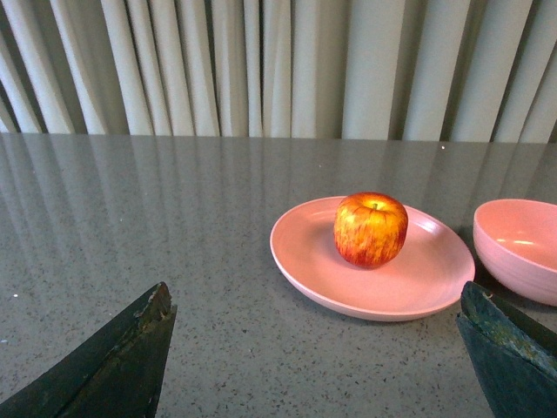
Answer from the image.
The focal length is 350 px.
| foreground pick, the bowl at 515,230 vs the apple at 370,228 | apple |
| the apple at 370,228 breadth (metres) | 0.07 |
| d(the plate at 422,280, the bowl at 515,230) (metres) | 0.13 |
